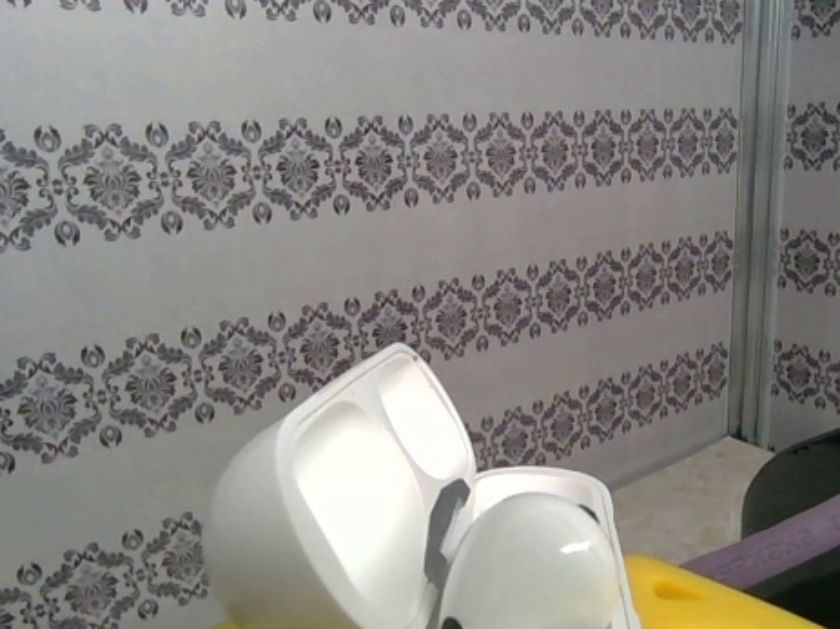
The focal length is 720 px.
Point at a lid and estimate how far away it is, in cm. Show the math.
Pixel: (374, 454)
Endpoints: (340, 378), (431, 613)
Span in the image = √((431 - 340)² + (613 - 378)²) = 252 px
True span ≈ 2.6 cm
Depth = focal length · true span / span in the image = 720 · 2.6 / 252 = 7.4 cm
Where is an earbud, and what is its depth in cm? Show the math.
Pixel: (532, 597)
Endpoints: (447, 580), (610, 617)
Span in the image = √((610 - 447)² + (617 - 580)²) = 167 px
True span ≈ 1.4 cm
Depth = focal length · true span / span in the image = 720 · 1.4 / 167 = 6.0 cm
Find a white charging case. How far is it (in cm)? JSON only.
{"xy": [341, 512], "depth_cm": 5.9}
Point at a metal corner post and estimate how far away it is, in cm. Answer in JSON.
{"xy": [741, 416], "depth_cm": 87.5}
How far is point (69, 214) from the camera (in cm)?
43.0
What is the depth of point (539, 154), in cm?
63.5
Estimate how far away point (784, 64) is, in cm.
75.8
